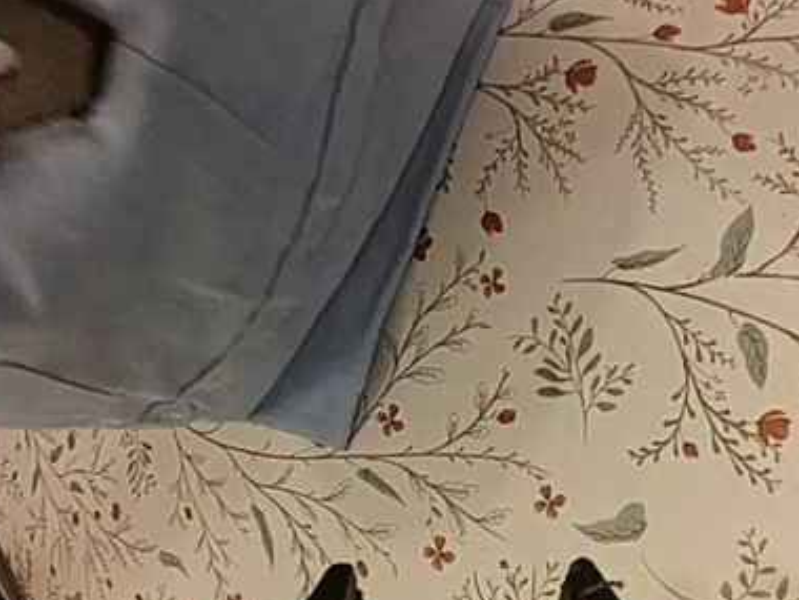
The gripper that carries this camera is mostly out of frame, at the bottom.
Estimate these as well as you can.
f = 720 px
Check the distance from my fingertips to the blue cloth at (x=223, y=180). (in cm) 10.9
